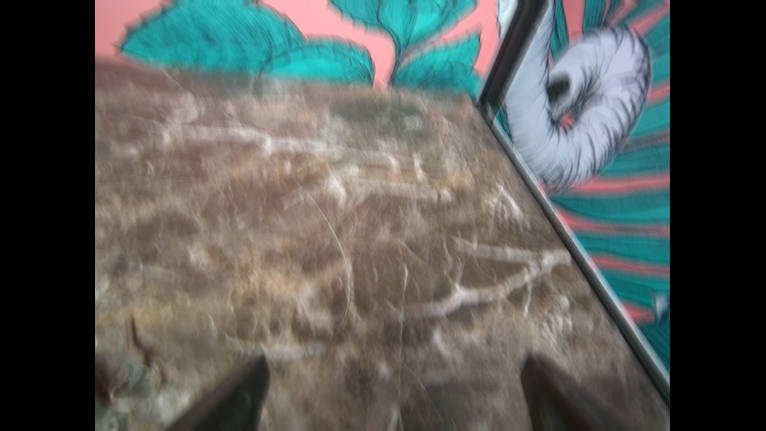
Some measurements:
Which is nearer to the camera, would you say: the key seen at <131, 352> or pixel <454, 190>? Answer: key seen at <131, 352>
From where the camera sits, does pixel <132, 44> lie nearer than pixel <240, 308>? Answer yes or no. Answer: no
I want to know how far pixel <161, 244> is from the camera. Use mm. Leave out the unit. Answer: 192
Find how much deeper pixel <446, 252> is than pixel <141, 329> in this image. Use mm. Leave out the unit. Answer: 65
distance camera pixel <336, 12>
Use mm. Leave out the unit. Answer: 360
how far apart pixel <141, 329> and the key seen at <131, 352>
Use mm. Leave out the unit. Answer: 13
